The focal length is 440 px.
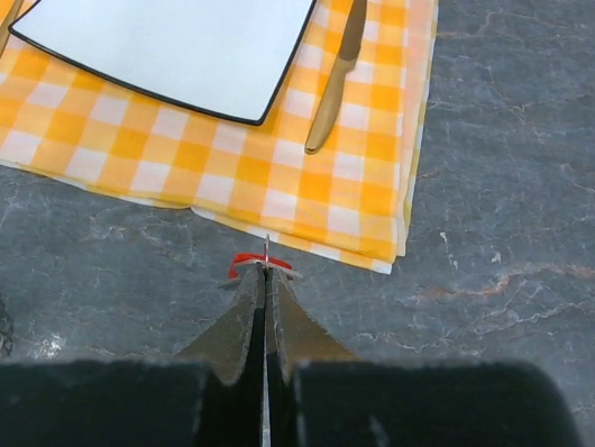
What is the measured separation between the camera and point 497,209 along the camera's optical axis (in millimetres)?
388

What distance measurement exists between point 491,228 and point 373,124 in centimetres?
13.4

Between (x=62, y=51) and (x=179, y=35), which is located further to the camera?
(x=179, y=35)

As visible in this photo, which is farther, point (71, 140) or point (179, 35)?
point (179, 35)

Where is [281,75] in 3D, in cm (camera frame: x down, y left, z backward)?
(-12.5, 1.4, -37.0)

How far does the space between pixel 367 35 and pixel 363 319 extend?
271 millimetres

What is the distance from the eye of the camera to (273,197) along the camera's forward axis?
33.6cm

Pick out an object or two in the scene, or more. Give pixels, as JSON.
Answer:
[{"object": "small red-headed key", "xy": [248, 262]}]

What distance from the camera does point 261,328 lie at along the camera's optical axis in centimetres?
9.5

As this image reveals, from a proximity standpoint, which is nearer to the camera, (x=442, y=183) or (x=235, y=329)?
(x=235, y=329)

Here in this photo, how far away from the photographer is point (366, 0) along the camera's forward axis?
443mm

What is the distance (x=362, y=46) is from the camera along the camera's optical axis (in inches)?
16.47

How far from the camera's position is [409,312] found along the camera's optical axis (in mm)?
338

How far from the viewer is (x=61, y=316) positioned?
287 millimetres

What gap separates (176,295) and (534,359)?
275 mm

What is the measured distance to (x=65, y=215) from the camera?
12.24 inches

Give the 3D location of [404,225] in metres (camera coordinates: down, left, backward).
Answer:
(0.001, -0.085, -0.355)

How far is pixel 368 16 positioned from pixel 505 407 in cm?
46.1
